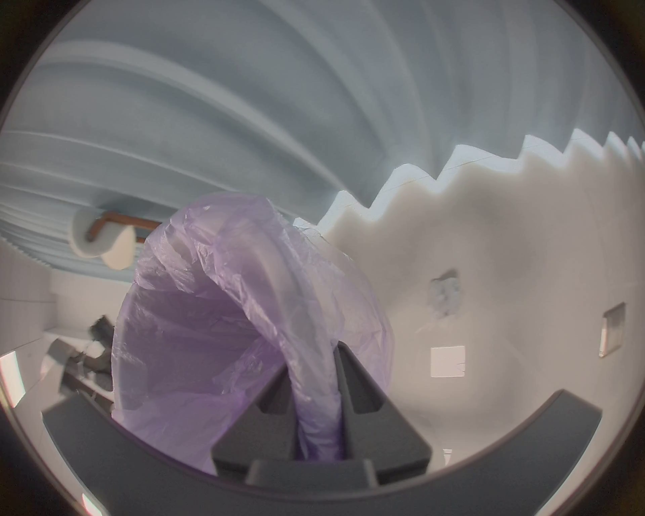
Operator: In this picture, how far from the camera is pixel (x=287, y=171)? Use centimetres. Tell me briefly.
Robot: The depth of pixel (x=287, y=171) is 43.9 cm.
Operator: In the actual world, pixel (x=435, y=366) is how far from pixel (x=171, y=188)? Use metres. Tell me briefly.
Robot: The 3D distance between pixel (x=435, y=366) and pixel (x=171, y=188) comes to 0.859 m.
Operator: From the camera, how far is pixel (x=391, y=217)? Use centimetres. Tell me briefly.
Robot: The depth of pixel (x=391, y=217) is 50.1 cm.
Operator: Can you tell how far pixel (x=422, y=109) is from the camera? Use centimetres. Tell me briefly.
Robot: Pixel (x=422, y=109) appears at a camera distance of 21.1 cm.
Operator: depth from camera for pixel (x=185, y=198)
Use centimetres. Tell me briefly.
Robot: In this image, the depth of pixel (x=185, y=198) is roughly 42.0 cm.
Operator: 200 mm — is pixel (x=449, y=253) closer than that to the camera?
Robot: no
